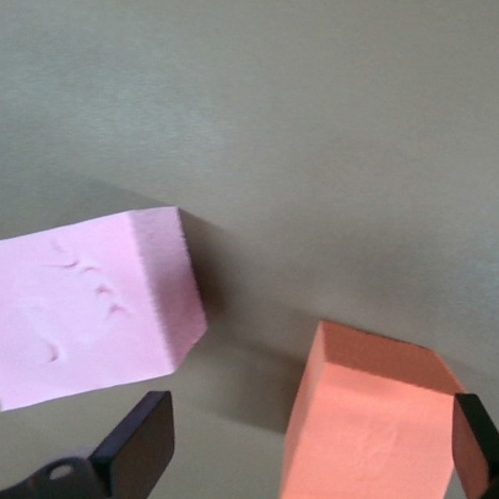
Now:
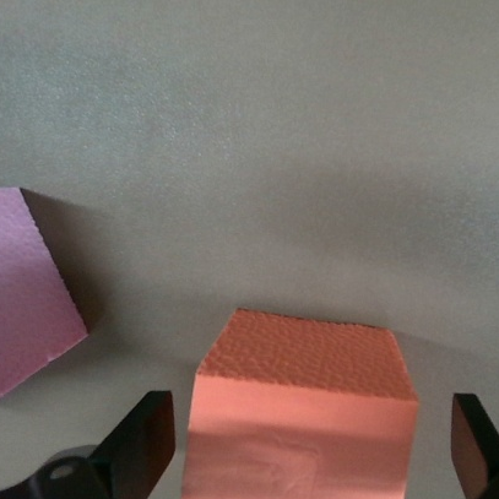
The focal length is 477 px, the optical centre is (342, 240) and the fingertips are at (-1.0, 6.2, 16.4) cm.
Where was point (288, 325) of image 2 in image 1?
[364, 337]
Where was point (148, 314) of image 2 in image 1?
[257, 318]
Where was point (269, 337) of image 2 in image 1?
[354, 343]
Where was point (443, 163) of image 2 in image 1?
[497, 234]
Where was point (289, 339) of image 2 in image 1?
[368, 346]
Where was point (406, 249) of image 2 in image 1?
[458, 293]
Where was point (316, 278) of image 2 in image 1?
[386, 306]
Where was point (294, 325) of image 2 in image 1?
[368, 337]
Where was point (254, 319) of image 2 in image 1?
[342, 331]
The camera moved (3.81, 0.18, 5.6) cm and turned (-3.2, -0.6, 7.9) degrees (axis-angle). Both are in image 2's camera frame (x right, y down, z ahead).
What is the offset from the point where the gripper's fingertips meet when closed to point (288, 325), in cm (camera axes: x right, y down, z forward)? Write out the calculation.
In image 1: (364, 337)
Lens distortion: small
With the camera's turn undone = (364, 337) rotated by (3.2, 0.6, -7.9) degrees = (380, 305)
Parallax in x = 380 - 288 = 92 px
Pixels from centre = 380 - 342 = 38 px
Depth = (focal length * move right - pixels from centre * move ahead) / parallax = (477 * 3.81 - 38 * 5.6) / 92 = (1817.37 - 212.8) / 92 = 1604.57 / 92 = 17.4 cm
Right of the camera = (x - centre x) * depth / focal length = (288 - 342) * 17.4 / 477 = -2.0 cm
Down from the camera = (y - centre y) * depth / focal length = (325 - 240) * 17.4 / 477 = 3.1 cm
Offset = (right, down, depth) - fingertips = (-2.0, 3.1, 17.4) - (-1.0, 6.2, 16.4) = (-1.0, -3.1, 1.0) cm
Is that point where the fingertips would close? no
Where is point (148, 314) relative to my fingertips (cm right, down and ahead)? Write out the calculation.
In image 1: (257, 318)
Lens distortion: small
With the camera's turn undone = (257, 318) rotated by (3.2, 0.6, -7.9) degrees = (272, 301)
Parallax in x = 272 - 148 = 124 px
Pixels from centre = 272 - 342 = -70 px
Depth = (focal length * move right - pixels from centre * move ahead) / parallax = (477 * 3.81 - (-70) * 5.6) / 124 = (1817.37 - (-392)) / 124 = 2209.37 / 124 = 17.8 cm
Right of the camera = (x - centre x) * depth / focal length = (148 - 342) * 17.8 / 477 = -7.2 cm
Down from the camera = (y - centre y) * depth / focal length = (314 - 240) * 17.8 / 477 = 2.8 cm
Offset = (right, down, depth) - fingertips = (-7.2, 2.8, 17.8) - (-1.0, 6.2, 16.4) = (-6.2, -3.4, 1.4) cm
Is that point where the fingertips would close? no
